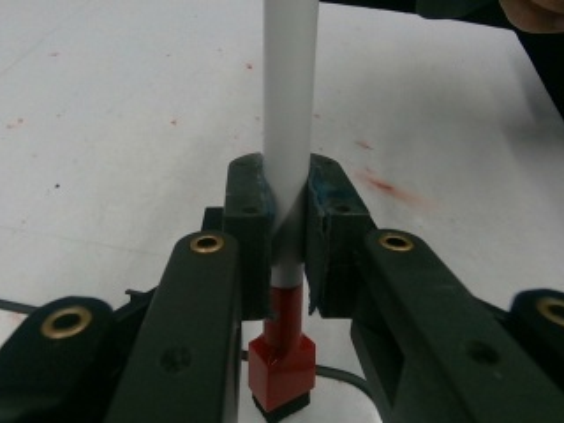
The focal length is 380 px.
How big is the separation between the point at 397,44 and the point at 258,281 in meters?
0.280

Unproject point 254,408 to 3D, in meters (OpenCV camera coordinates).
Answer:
(-0.008, 0.056, 0.108)

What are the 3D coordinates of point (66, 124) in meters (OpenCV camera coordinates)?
(-0.115, -0.047, 0.197)

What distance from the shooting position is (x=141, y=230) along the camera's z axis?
6.22 inches

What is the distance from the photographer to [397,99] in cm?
24.7

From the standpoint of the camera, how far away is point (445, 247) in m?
0.171

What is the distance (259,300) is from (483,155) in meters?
0.189

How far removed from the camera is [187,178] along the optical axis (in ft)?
0.592

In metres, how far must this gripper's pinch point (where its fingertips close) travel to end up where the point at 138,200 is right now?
0.088

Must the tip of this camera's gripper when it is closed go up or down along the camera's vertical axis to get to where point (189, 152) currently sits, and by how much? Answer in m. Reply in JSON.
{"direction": "up", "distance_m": 0.026}

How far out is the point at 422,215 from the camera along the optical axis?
182 mm

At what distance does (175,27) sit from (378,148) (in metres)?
0.183

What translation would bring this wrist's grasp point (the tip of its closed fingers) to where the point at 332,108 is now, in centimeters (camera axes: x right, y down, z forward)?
(3.1, -5.8, 12.5)

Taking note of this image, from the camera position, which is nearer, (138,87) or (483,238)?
(483,238)

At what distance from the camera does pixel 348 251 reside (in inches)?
2.88

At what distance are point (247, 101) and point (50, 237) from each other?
132 millimetres

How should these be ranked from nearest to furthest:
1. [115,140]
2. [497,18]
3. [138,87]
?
[115,140] < [138,87] < [497,18]

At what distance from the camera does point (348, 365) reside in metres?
0.130

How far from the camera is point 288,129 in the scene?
72mm

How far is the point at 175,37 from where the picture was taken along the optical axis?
10.72 inches

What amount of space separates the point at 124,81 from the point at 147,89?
1.7cm

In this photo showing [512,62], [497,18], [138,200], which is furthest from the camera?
[497,18]

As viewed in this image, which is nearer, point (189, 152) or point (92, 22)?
point (189, 152)

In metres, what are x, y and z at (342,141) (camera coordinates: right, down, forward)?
(0.033, -0.038, 0.212)

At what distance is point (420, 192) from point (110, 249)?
0.146 metres

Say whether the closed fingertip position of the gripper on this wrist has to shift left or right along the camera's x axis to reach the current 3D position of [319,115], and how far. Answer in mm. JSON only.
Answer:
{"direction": "right", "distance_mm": 23}

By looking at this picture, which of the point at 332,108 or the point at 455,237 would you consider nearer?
the point at 455,237
